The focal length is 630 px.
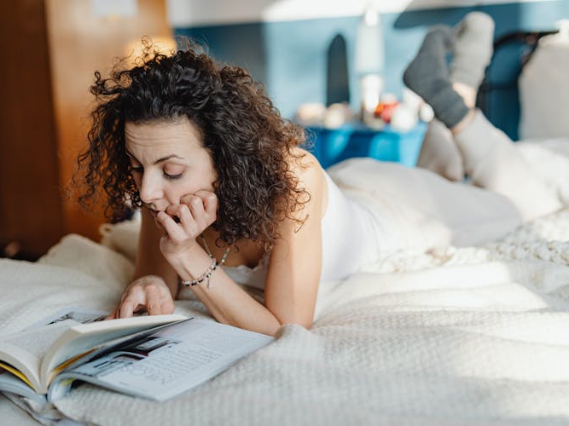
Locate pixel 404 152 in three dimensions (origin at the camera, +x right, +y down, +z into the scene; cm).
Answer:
(56, -29, 293)

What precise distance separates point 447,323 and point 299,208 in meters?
0.36

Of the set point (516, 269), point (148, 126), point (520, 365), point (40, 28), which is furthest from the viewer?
point (40, 28)

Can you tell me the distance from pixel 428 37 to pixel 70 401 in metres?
1.80

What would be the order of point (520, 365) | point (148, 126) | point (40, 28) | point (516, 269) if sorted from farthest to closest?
point (40, 28) > point (516, 269) > point (148, 126) > point (520, 365)

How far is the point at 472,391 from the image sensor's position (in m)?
0.78

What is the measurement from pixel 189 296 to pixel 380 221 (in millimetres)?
585

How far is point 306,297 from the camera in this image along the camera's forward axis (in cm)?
123

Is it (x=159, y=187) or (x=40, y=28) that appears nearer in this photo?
(x=159, y=187)

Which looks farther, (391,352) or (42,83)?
(42,83)

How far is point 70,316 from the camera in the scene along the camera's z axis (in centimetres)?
115

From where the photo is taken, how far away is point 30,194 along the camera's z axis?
3.26 metres

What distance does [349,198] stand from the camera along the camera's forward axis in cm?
182

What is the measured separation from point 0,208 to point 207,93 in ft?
8.99

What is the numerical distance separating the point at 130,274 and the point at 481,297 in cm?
82

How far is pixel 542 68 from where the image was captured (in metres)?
2.54

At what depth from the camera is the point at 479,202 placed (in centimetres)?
182

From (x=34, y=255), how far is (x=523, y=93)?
2.56 metres

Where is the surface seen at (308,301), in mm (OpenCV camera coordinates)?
(47, 174, 1229)

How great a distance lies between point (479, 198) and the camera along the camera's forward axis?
6.02ft

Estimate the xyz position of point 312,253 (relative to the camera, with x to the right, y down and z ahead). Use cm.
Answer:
(6, 8, 126)

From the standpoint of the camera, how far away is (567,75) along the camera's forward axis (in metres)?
2.42

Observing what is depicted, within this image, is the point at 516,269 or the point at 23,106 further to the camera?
the point at 23,106
